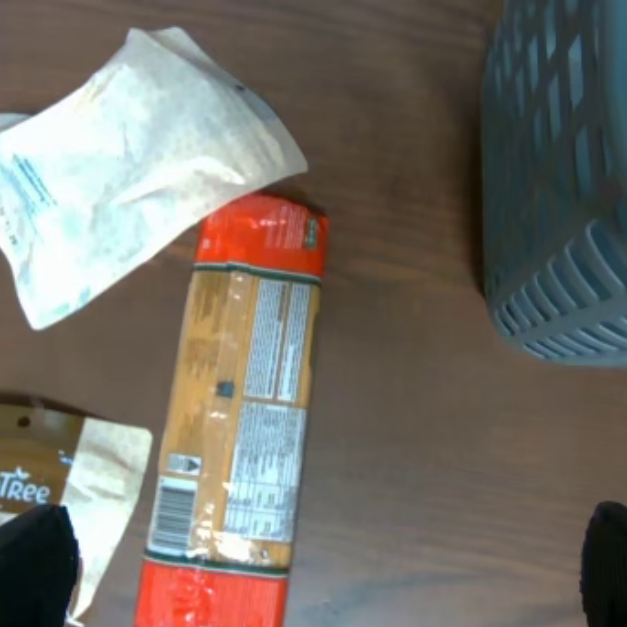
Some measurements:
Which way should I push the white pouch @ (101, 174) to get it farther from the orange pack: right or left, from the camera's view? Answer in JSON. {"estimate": "left"}
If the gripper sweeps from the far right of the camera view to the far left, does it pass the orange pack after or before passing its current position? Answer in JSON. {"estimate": "after"}
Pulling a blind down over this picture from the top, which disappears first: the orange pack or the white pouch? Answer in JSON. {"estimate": "the white pouch"}
